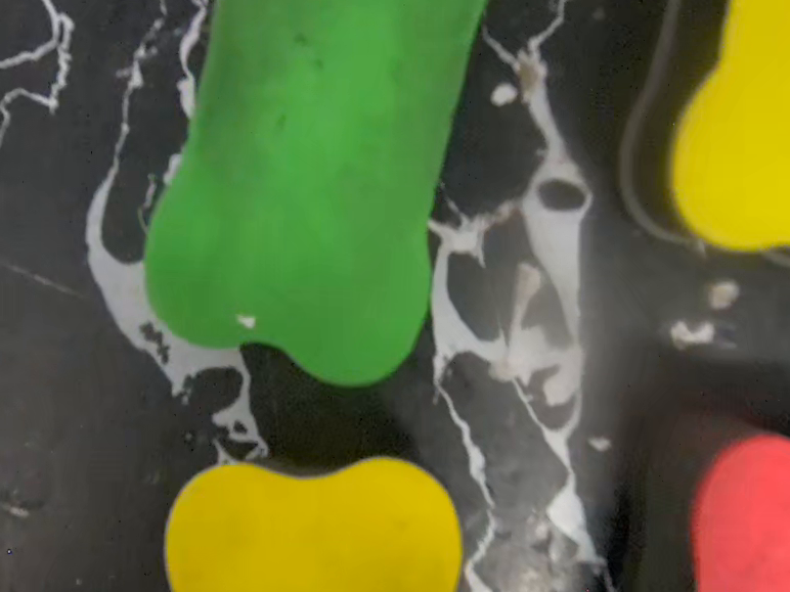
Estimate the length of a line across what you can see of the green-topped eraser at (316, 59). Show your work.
Actual size ≈ 3.2 cm
Edges: (209, 32), (459, 96)
Size in the image = √((459 - 209)² + (96 - 32)²) = 258 px
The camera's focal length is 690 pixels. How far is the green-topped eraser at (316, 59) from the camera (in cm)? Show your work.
Distance = focal length × actual size / size in the image = 690 × 3.2 / 258 = 8.6 cm
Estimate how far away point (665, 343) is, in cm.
10.9
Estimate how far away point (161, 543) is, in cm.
11.3
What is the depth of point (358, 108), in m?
0.09
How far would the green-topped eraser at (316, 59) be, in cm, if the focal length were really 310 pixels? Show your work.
Distance = focal length × actual size / size in the image = 310 × 3.2 / 258 = 3.8 cm
